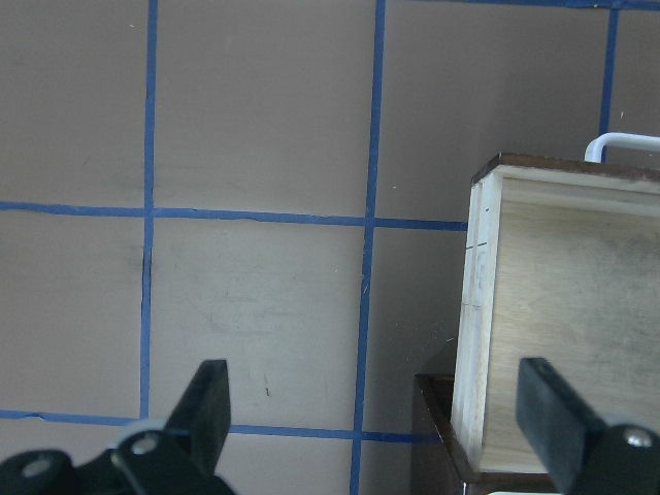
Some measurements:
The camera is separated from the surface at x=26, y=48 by 51.2 cm.
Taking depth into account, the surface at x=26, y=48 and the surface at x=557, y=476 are 61.4 cm apart.
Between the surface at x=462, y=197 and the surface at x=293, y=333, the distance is 23.5 cm.
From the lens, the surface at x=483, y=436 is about 40.1 cm away.
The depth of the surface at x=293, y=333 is 52.8 cm.
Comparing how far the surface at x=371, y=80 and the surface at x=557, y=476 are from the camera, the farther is the surface at x=371, y=80.
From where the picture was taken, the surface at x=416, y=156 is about 51.3 cm away.
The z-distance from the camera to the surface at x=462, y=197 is 51.4 cm.
